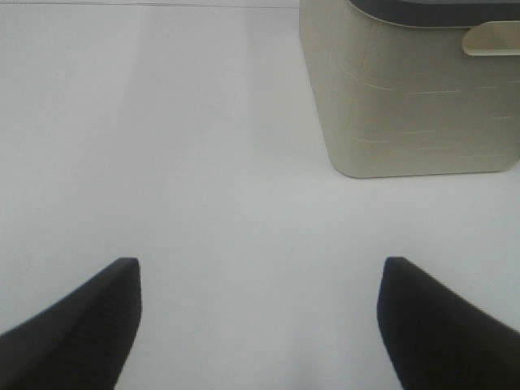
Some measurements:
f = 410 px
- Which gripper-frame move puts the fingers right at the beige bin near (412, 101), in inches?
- I'd say 5.6 in to the right, 0.3 in up and 10.4 in forward.
